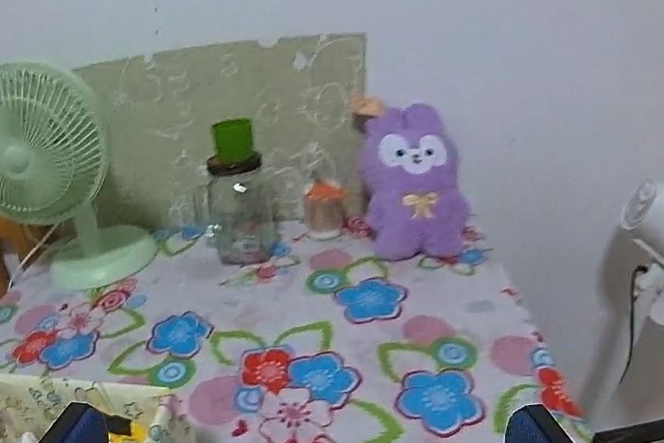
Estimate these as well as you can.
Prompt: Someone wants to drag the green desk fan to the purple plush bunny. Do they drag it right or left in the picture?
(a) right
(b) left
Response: (a) right

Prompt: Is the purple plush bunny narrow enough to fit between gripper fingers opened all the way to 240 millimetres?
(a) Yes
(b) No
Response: (a) Yes

